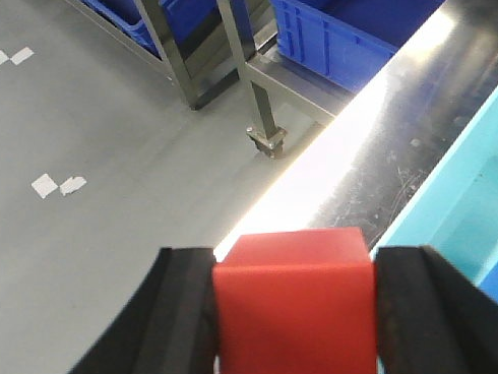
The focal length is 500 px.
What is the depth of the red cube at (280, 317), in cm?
10.3
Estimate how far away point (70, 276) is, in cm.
124.9
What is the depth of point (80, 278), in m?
1.242
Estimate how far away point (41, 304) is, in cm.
121.6
